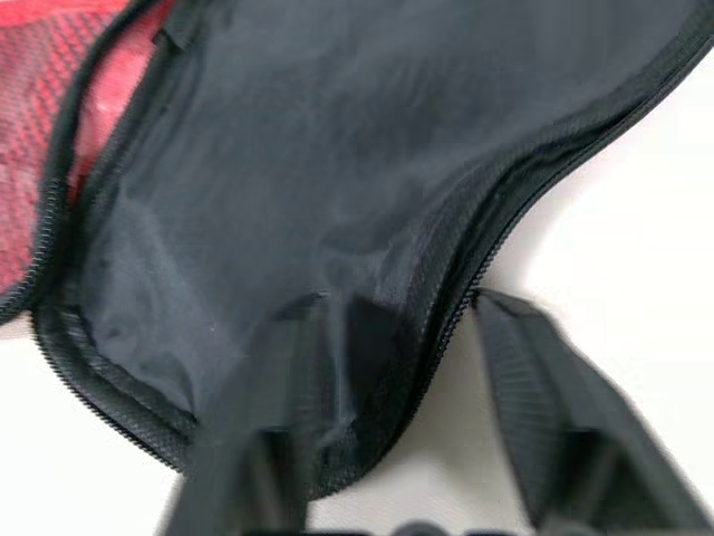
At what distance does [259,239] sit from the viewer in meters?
0.123

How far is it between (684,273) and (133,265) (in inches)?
6.07

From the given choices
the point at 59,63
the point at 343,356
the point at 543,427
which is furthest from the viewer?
the point at 59,63

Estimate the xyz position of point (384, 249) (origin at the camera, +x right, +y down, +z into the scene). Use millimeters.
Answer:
(9, -5, 115)

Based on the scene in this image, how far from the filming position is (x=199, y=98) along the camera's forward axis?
0.149m

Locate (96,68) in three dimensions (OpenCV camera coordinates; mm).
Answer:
(-84, -65, 142)

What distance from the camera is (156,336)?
117 mm

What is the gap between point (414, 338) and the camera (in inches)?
3.88

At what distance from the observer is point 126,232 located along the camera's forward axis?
0.135m

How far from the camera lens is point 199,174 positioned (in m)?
0.128

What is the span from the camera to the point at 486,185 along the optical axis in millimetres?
106

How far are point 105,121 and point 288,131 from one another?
2.45 inches

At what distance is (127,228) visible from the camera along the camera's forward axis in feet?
0.443

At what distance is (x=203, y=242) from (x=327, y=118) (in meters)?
0.051

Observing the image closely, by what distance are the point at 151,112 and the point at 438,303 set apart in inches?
4.53

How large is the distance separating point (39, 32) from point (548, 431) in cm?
19.1

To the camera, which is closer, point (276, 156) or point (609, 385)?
point (609, 385)

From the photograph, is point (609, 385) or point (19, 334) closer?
point (609, 385)

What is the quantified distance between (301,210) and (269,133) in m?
0.026

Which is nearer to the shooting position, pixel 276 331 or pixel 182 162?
pixel 276 331

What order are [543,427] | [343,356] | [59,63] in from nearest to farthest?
[543,427], [343,356], [59,63]

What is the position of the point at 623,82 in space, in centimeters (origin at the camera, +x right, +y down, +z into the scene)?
(7.2, -4.9, 11.5)

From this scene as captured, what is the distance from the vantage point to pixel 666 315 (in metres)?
0.114
